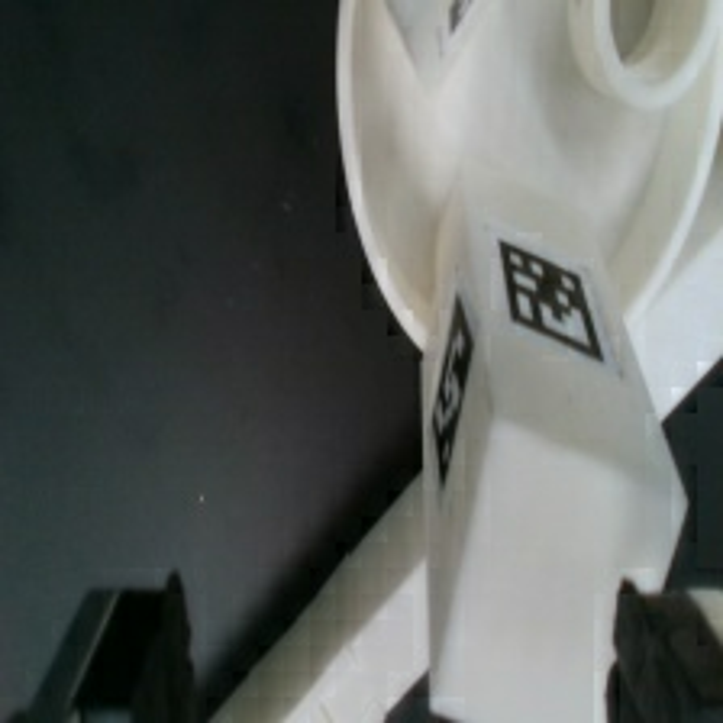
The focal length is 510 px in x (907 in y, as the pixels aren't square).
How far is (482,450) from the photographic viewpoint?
8.8 centimetres

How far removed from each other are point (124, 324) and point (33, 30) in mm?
57

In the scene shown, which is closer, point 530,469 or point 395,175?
point 530,469

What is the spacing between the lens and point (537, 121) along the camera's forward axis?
15.8 centimetres

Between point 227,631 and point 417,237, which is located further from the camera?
point 227,631

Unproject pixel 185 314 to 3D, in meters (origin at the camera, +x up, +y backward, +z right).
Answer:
(0.008, -0.176, -0.063)

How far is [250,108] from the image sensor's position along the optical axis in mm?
163

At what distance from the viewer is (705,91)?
0.135m

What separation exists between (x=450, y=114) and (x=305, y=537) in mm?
101

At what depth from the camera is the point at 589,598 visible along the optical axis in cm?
9.2

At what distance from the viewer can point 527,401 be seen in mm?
90

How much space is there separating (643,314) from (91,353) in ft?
0.585

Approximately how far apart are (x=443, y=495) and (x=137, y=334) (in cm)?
12.0

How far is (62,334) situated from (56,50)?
0.053 m

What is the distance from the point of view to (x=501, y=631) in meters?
0.094

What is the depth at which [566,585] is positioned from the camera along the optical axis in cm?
9.2

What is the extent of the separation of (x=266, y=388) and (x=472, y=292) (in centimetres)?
9.5

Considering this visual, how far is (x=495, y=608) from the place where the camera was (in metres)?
0.093

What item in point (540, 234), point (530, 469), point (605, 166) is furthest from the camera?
point (605, 166)

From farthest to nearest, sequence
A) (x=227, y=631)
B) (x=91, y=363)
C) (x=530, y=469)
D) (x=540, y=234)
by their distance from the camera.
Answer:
(x=227, y=631), (x=91, y=363), (x=540, y=234), (x=530, y=469)

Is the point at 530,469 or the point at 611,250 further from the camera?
the point at 611,250

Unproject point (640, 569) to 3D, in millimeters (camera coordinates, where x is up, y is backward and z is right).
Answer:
(-21, -90, 48)

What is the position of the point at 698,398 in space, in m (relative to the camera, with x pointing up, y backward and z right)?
(-0.009, -0.184, 0.119)
